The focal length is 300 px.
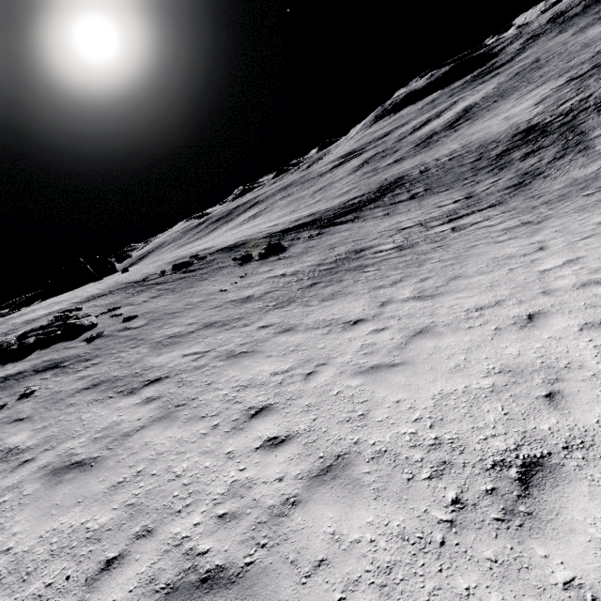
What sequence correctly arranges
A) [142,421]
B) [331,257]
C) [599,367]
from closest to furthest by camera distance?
[599,367] → [142,421] → [331,257]

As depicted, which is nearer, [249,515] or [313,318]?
[249,515]

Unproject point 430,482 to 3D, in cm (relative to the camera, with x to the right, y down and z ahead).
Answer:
(147, 206, 341)

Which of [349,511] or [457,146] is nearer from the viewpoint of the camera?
[349,511]

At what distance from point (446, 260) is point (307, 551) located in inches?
469

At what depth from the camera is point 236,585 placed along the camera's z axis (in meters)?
2.94

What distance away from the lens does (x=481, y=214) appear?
17.8m

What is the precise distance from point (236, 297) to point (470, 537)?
1400 cm

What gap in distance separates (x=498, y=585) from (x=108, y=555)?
4.19 m

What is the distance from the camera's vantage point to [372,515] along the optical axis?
3.23m

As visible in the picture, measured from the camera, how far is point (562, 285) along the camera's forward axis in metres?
7.27

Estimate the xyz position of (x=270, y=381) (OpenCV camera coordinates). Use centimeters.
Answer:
(-67, 183, 677)

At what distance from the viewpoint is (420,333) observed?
703 cm

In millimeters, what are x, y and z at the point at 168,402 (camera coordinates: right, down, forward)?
(-3072, 2372, 6996)

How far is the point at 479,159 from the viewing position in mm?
29344

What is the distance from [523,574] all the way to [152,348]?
11.2 metres

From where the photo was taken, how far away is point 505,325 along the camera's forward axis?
6.27m

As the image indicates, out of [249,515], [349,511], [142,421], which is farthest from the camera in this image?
[142,421]

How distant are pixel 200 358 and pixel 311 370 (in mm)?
3972

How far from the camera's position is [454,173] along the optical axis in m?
28.9

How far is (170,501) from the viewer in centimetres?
420

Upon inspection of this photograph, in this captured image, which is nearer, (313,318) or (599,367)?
(599,367)

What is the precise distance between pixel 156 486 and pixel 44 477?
2619mm
